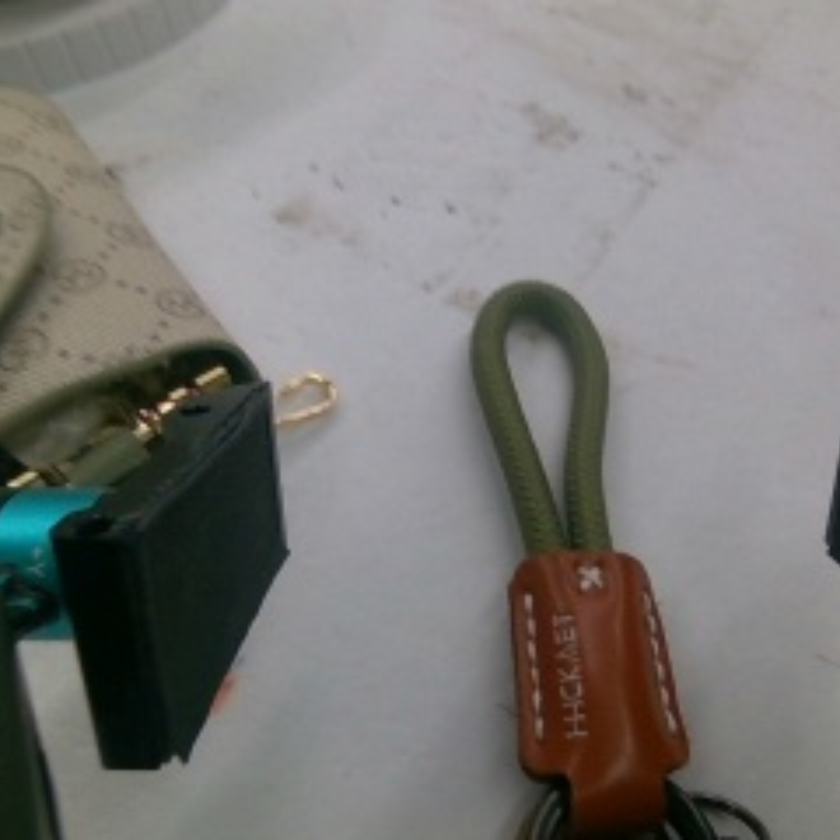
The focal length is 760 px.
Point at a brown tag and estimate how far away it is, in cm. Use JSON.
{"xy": [596, 684], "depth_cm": 10.7}
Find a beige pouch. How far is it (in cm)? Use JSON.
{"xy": [12, 323], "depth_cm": 12.6}
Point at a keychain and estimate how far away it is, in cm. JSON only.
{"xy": [607, 747], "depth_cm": 10.2}
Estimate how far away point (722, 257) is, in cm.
18.2
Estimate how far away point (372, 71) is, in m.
0.22
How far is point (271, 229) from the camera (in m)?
0.18
